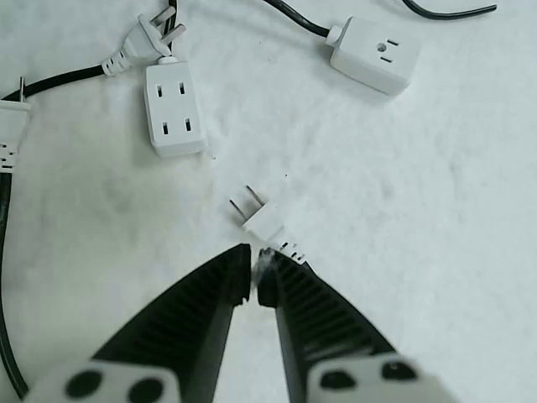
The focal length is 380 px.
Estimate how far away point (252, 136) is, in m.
0.225
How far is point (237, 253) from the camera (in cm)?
13.0
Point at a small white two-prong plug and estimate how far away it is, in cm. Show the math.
Location: (265, 224)
Edge pixels: (261, 240), (281, 210)
Size in the image = √((281 - 261)² + (240 - 210)²) = 36 px
Real size ≈ 2.1 cm
Distance from the camera = focal length · real size / size in the image = 380 · 2.1 / 36 = 22.2 cm
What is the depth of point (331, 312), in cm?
10.0
